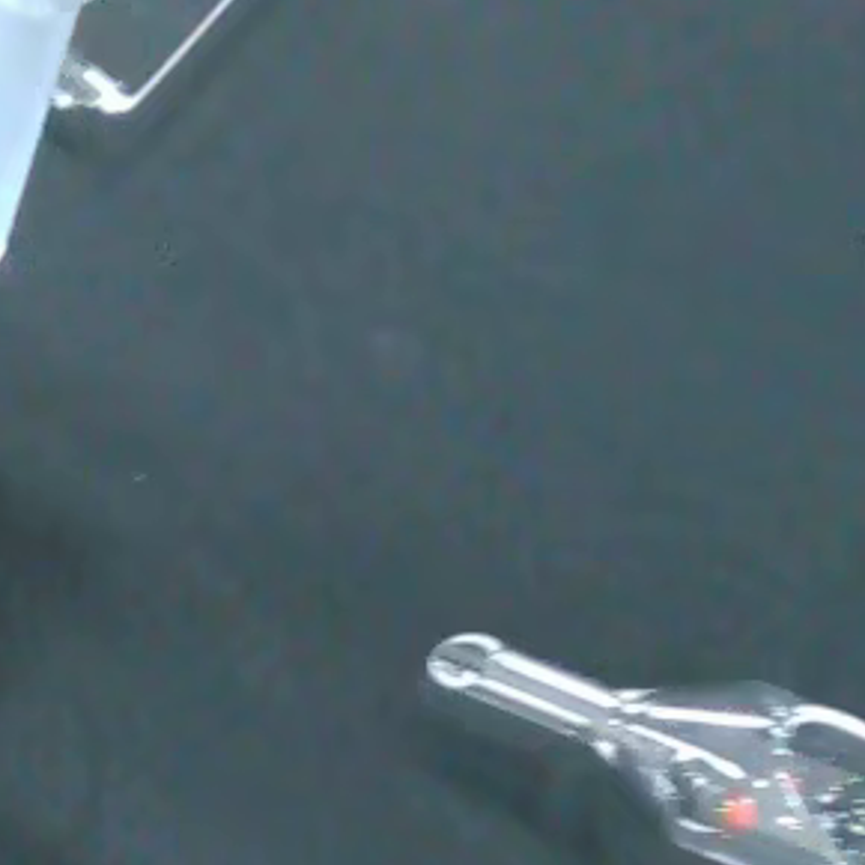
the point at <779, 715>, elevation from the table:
0.028 metres
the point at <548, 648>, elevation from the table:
0.000 metres
